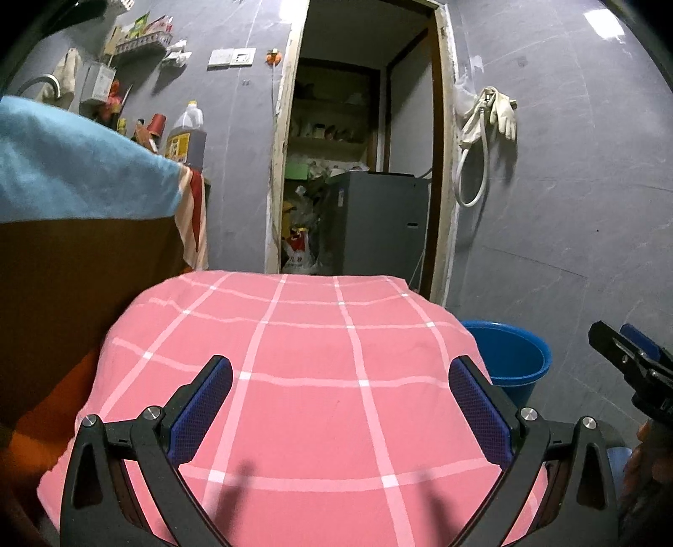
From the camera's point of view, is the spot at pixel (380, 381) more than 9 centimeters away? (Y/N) Y
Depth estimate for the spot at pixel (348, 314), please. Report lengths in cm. Along the camera's viewing axis, the spot at pixel (348, 314) is 36 centimeters out.
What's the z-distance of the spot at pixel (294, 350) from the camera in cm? Relative to the camera, the spot at pixel (294, 350) sits at a depth of 25 centimeters.
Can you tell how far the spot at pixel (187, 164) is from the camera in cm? The distance between the lens and the spot at pixel (187, 164) is 57 centimeters.
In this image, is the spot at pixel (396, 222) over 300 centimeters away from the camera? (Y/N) N
